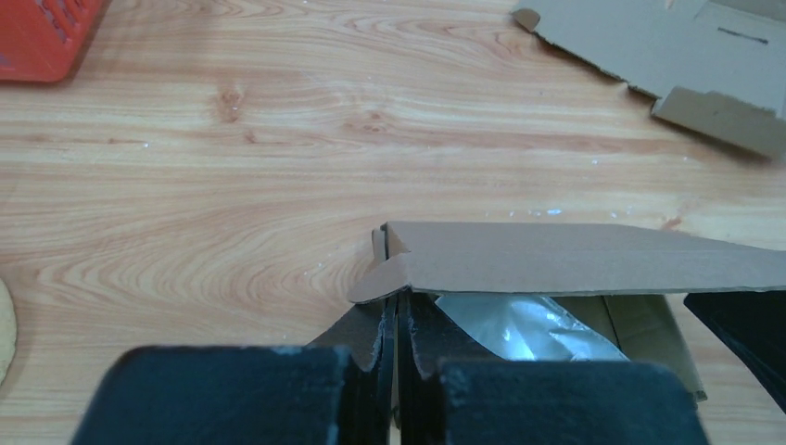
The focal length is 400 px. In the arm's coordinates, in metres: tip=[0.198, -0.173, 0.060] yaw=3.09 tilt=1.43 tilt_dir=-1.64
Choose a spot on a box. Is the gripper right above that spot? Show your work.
Box: pixel (607, 268)
Where the gripper would land: (383, 319)
Gap right in the image ≈ 0.047 m
Gap up in the image ≈ -0.020 m (as if seen from straight overhead; perspective puts the point's pixel above the landing spot)
Image right, in the arm's axes = (cos(yaw), sin(yaw)) = (cos(3.09), sin(3.09)) = (-0.999, 0.052)
Image up, in the arm's axes = (-sin(yaw), cos(yaw)) = (-0.052, -0.999)
Move = gap right × image right + gap up × image up = 0.047 × (-0.999, 0.052) + (-0.020) × (-0.052, -0.999) = (-0.046, 0.022) m
Target = tip + move = (0.198, -0.173) + (-0.046, 0.022) = (0.152, -0.151) m
Length of the move = √((-0.046)² + 0.022²) = 0.051 m
Lined up (within 0.02 m)? 0.051 ≥ 0.02, so no
